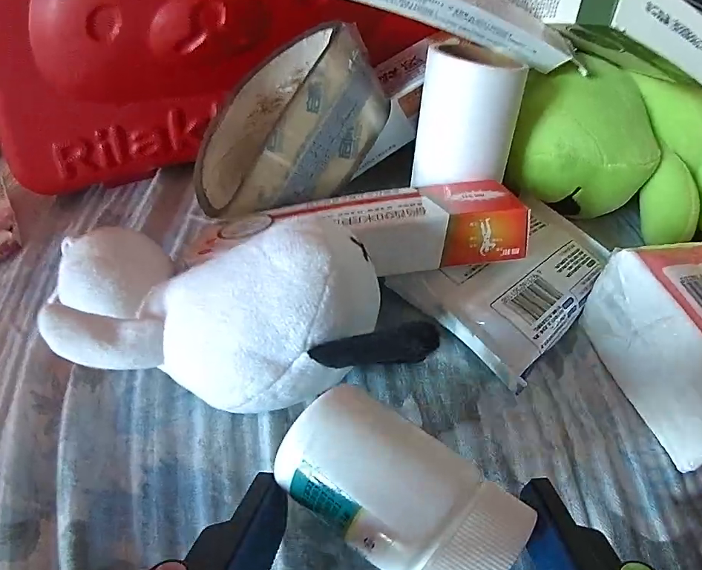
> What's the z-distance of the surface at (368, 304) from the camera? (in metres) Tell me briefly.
Around 0.130 metres.
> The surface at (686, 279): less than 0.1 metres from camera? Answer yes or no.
No.
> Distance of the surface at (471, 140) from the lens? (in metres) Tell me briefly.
0.187 metres, roughly.
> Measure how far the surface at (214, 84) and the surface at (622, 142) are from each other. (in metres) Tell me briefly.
approx 0.213 metres
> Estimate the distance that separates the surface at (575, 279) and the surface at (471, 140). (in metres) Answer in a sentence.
It comes to 0.077 metres.
